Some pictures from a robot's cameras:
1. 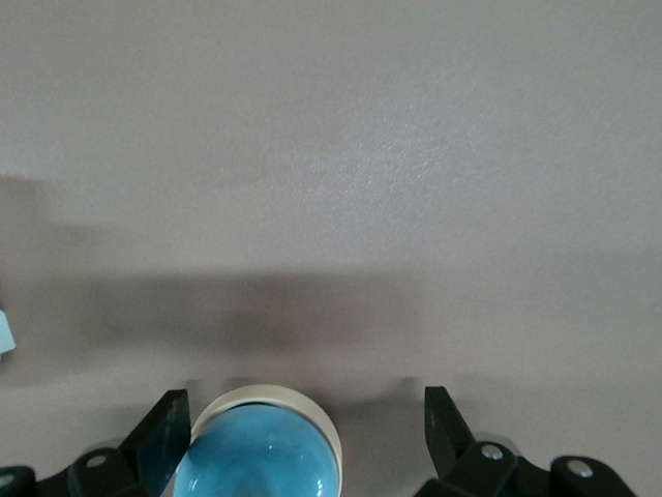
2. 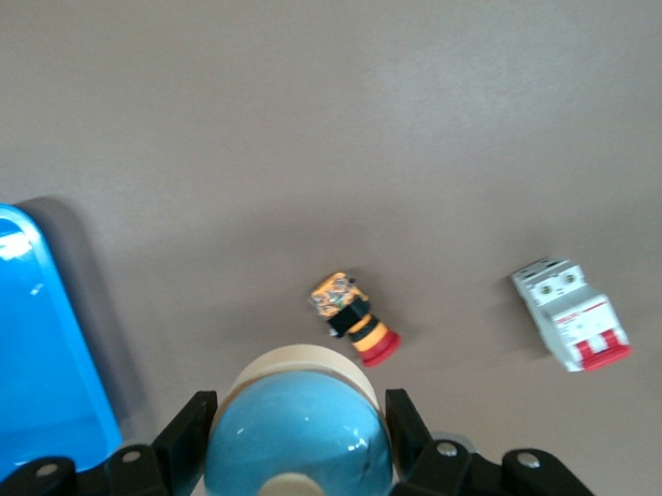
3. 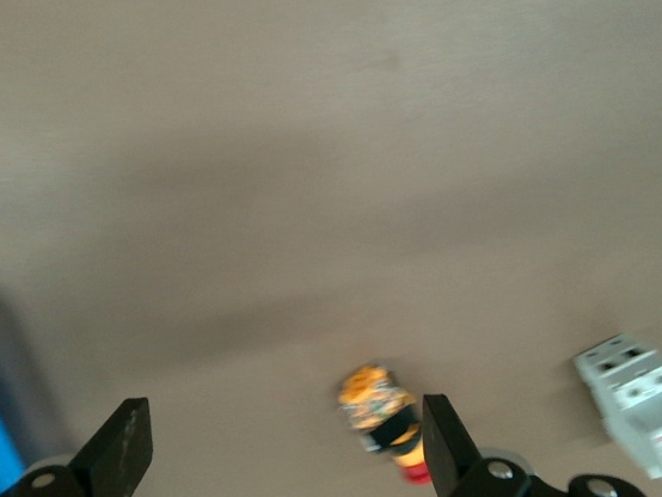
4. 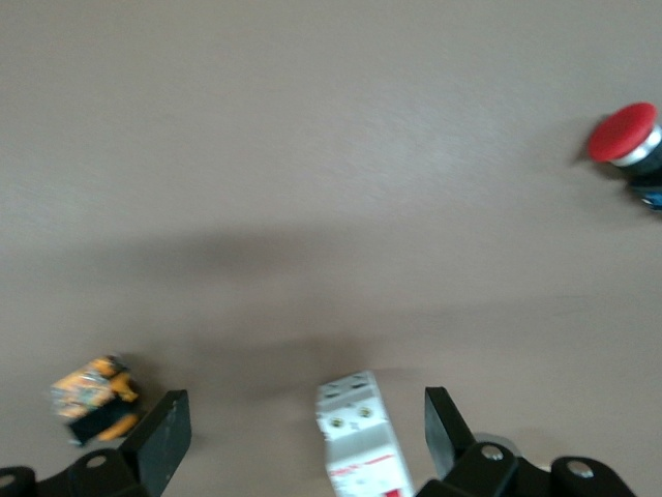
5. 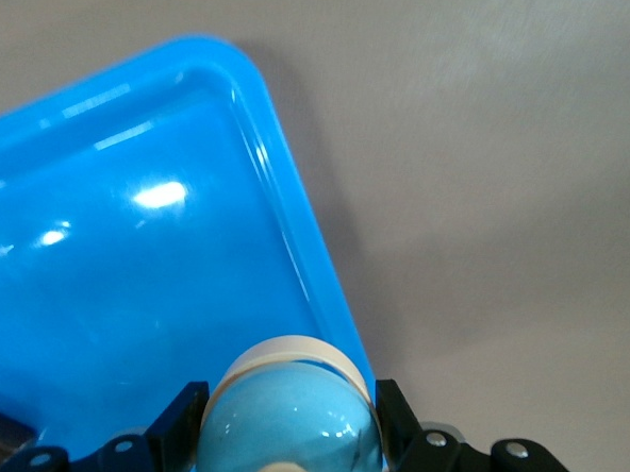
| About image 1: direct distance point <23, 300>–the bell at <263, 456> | 11 centimeters |
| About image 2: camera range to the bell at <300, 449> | 11 centimeters |
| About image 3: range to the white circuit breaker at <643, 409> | 28 centimeters |
